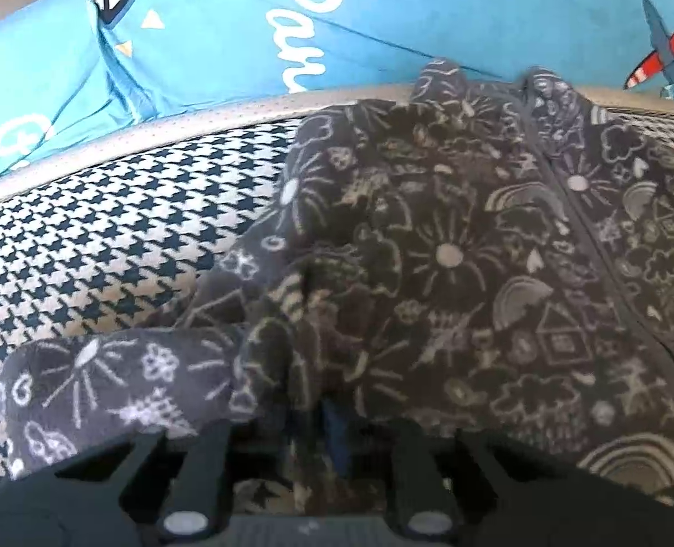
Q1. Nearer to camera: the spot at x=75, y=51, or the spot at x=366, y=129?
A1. The spot at x=366, y=129.

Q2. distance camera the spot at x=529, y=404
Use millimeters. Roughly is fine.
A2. About 149 mm.

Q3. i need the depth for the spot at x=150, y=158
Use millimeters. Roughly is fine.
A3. About 306 mm.

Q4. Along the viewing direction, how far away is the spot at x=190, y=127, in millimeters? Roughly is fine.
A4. About 321 mm.

